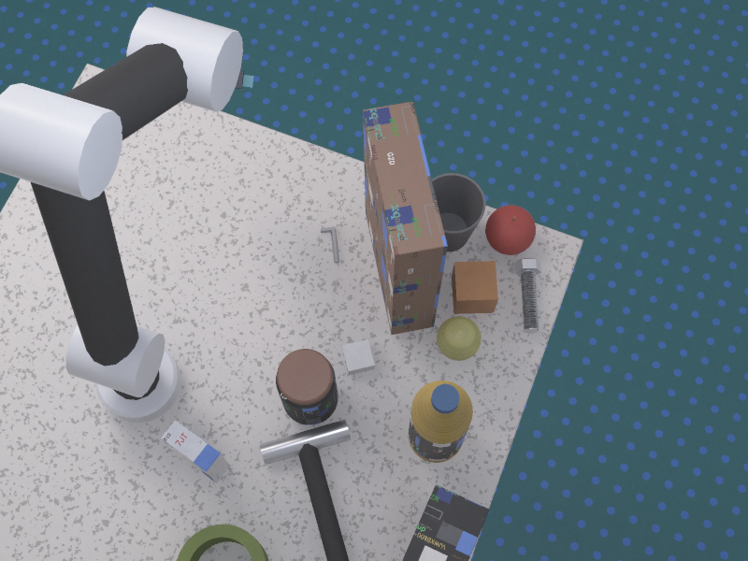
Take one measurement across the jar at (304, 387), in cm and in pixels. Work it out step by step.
Real span ≈ 6.8 cm
Endpoints: (279, 396), (334, 377)
Apparent span = sqrt((334 - 279)^2 + (396 - 377)^2) = 58 px
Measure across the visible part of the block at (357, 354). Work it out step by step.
Real span ≈ 3.9 cm
Endpoints: (354, 342), (362, 371)
Apparent span = sqrt((362 - 354)^2 + (371 - 342)^2) = 30 px
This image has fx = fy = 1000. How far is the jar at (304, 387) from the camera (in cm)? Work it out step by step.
Depth = focal length * real span / apparent span = 1000 * 6.8 / 58 = 117.2 cm
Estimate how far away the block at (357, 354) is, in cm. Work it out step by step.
Depth = focal length * real span / apparent span = 1000 * 3.9 / 30 = 130.0 cm
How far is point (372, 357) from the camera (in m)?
1.28
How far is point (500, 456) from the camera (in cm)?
124.9
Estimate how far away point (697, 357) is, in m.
2.27
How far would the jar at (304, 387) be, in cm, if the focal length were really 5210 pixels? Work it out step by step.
Depth = focal length * real span / apparent span = 5210 * 6.8 / 58 = 610.8 cm
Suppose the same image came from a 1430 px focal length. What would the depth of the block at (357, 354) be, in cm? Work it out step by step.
Depth = focal length * real span / apparent span = 1430 * 3.9 / 30 = 185.9 cm
